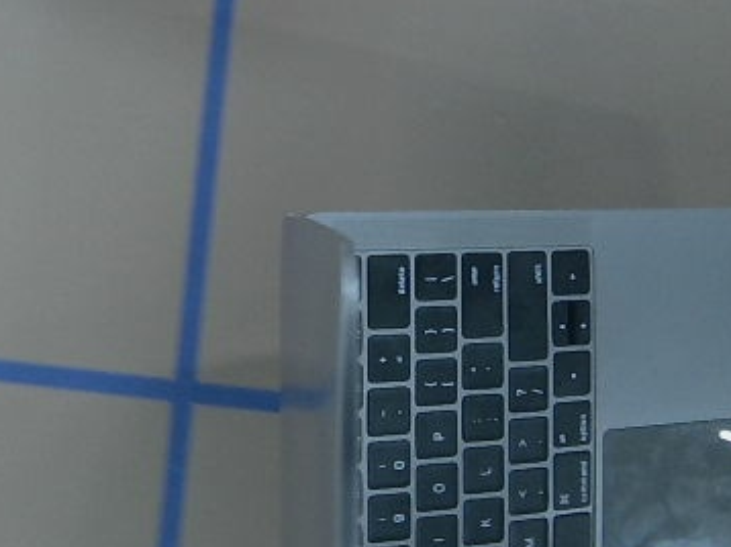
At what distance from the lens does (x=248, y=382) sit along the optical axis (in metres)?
0.44

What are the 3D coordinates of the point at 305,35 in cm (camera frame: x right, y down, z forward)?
(-2.9, -11.4, 44.8)

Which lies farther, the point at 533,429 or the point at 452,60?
the point at 452,60

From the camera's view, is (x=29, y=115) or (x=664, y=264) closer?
(x=664, y=264)

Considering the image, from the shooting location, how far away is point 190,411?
0.44 metres

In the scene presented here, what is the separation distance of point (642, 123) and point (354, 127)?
0.437 feet

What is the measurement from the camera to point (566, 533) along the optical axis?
0.36 metres

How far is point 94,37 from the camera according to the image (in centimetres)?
44.7

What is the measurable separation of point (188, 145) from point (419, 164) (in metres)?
0.11

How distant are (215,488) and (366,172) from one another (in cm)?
16.2

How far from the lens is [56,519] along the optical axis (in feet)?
1.42

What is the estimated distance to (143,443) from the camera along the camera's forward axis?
1.427ft

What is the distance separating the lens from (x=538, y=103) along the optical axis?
1.471ft

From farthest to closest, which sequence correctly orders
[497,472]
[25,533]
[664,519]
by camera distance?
1. [25,533]
2. [664,519]
3. [497,472]

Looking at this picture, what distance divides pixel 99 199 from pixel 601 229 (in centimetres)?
22.9

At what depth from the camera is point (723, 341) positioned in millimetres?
378

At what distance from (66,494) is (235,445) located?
8.2 centimetres

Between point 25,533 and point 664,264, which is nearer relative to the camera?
point 664,264

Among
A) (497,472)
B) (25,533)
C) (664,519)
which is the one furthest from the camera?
(25,533)

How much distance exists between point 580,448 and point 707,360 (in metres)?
0.06

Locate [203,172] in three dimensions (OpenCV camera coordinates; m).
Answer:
(-0.077, -0.048, 0.441)

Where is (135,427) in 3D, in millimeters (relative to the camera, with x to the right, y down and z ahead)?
(-106, 71, 435)

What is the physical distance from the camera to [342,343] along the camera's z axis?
1.074ft
